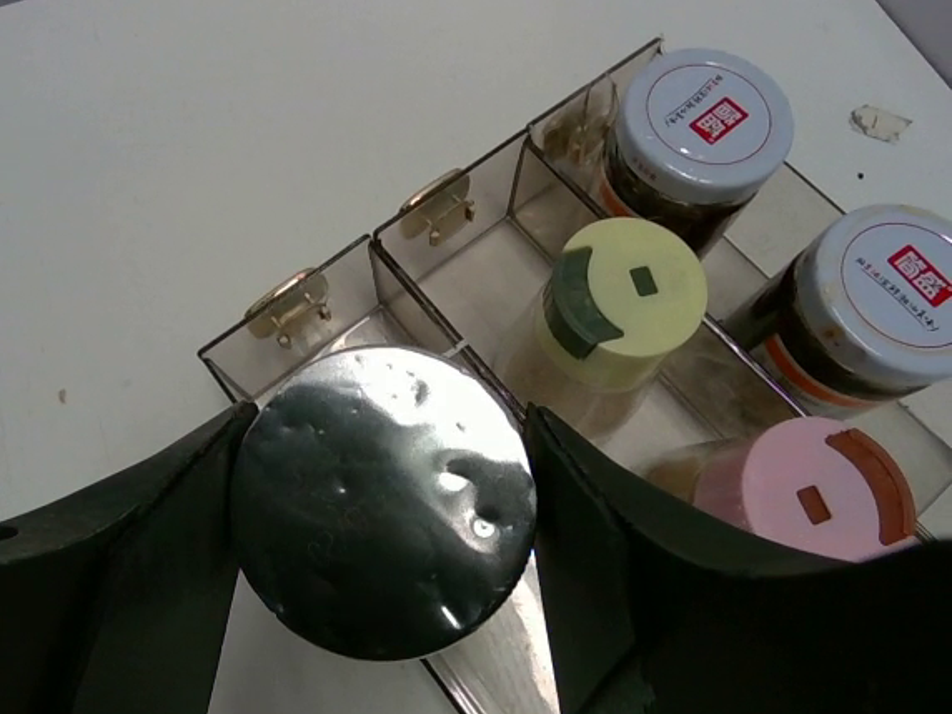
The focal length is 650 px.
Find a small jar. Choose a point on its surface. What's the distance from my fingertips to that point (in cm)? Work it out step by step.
Where the fingertips would meet: pixel (392, 422), depth ≈ 14.9 cm
Small jar: pixel (624, 297), depth ≈ 19.5 cm
Ahead = object depth − fingertip depth = 19.5 − 14.9 = 4.6 cm
Right of the fingertips ≈ 6.8 cm
Down from the fingertips ≈ -3.2 cm
Total distance = √(ahead² + right² + down²) = √(4.6² + 6.8² + (-3.2)²) = 8.8 cm
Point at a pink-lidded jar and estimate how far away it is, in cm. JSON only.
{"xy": [809, 485], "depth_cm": 17.5}
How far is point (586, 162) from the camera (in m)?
0.300
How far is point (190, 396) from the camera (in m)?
0.300
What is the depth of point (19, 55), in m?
0.369
